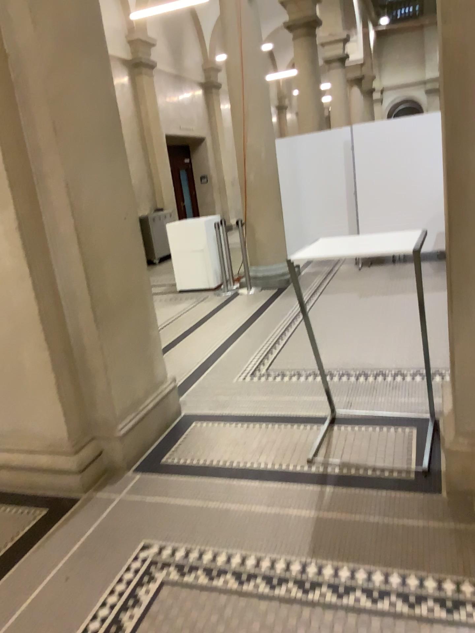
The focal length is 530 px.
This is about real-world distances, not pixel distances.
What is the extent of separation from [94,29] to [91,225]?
3.46ft

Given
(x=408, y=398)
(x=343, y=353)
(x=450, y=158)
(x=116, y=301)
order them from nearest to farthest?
(x=450, y=158), (x=116, y=301), (x=408, y=398), (x=343, y=353)

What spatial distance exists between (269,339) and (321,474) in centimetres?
228

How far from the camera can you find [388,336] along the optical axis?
448cm

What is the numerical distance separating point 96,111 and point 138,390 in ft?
5.24

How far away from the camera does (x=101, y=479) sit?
286 centimetres

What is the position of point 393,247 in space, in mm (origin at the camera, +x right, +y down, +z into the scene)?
(746, -296, 2500)

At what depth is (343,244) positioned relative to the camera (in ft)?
8.95

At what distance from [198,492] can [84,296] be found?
1.16 metres

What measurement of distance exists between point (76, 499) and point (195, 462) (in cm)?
65

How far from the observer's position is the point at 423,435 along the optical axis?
9.32ft

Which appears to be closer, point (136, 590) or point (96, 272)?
point (136, 590)

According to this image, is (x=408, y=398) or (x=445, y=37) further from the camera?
(x=408, y=398)

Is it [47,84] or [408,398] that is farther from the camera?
[408,398]

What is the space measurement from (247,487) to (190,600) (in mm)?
737

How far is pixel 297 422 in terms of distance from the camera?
3236 mm

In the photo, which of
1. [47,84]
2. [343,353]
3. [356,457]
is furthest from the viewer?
[343,353]

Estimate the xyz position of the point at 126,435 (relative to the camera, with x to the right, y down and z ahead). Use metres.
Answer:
(-0.63, 0.72, 2.99)

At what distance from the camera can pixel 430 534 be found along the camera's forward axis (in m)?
2.14

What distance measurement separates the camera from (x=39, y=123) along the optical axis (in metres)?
2.54

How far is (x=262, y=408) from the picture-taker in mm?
3508

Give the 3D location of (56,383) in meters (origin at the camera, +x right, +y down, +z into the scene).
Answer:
(-0.94, 0.39, 2.75)

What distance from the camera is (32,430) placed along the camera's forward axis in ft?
9.50
